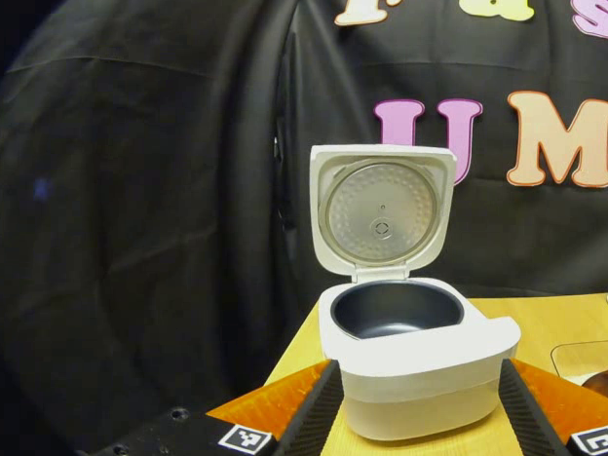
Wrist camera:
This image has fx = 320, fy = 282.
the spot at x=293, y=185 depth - 88.7 centimetres
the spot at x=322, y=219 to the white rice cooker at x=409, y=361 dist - 28.9 centimetres
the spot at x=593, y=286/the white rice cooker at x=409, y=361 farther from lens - The spot at x=593, y=286
